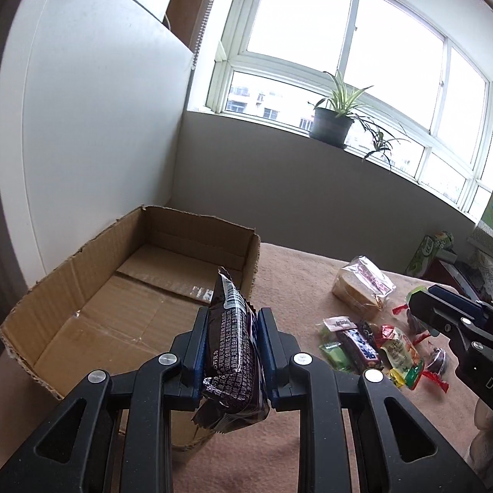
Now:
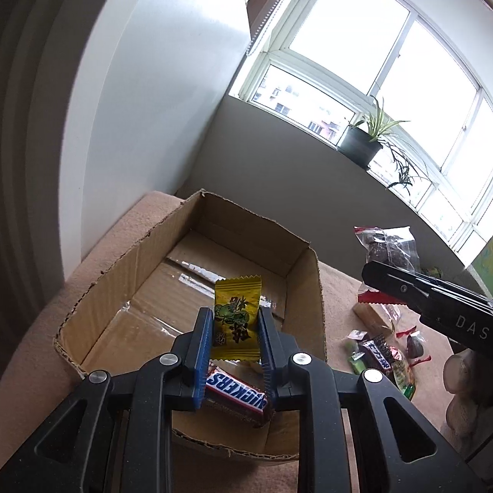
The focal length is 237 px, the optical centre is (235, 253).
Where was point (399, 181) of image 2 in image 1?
[376, 149]
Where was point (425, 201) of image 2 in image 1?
[422, 168]
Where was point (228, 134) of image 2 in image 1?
[197, 147]
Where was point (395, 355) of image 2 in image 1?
[389, 335]
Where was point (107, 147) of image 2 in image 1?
[48, 188]
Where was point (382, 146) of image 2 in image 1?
[353, 120]
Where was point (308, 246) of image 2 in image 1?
[253, 232]
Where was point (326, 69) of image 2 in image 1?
[289, 61]
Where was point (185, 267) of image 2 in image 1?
[136, 278]
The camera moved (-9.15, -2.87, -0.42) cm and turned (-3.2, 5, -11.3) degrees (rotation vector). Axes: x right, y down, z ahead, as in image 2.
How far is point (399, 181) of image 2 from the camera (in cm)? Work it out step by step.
Same point in image 1: (376, 149)
Lens distortion: too large to triangulate
Depth by eye ≈ 56.9 cm
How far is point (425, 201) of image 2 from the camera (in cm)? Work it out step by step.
Same point in image 1: (422, 168)
Lens distortion: too large to triangulate
Depth by eye ≈ 143.6 cm
